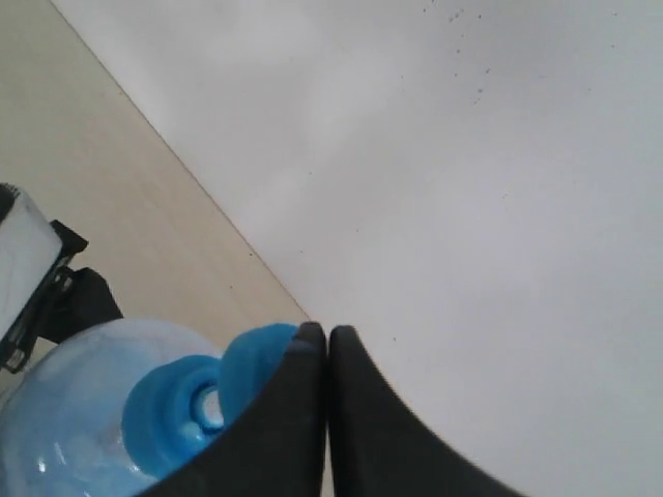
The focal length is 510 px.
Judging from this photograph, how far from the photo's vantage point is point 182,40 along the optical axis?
46.7 centimetres

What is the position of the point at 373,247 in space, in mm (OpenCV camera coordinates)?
(39, 18, 451)

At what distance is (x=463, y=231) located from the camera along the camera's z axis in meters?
0.399

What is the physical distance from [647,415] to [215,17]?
464 mm

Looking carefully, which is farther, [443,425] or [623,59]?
[443,425]

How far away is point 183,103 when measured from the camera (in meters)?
0.497

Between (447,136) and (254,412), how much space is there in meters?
0.324

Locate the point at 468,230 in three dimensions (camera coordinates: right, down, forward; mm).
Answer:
(108, 2, 396)

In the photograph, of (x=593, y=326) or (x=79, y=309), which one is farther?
(x=593, y=326)

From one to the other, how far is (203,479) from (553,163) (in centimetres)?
33.5

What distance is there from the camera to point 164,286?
43.3cm

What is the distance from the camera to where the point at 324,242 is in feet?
1.572

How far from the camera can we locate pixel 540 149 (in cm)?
34.5

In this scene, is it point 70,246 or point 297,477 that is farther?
point 70,246

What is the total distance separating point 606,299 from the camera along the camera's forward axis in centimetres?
36.2

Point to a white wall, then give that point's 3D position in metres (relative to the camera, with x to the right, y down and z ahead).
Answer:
[465, 154], at (0.099, -0.053, 0.373)

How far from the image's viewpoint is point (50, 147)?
43.5 cm

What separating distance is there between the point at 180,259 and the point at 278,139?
13.8cm
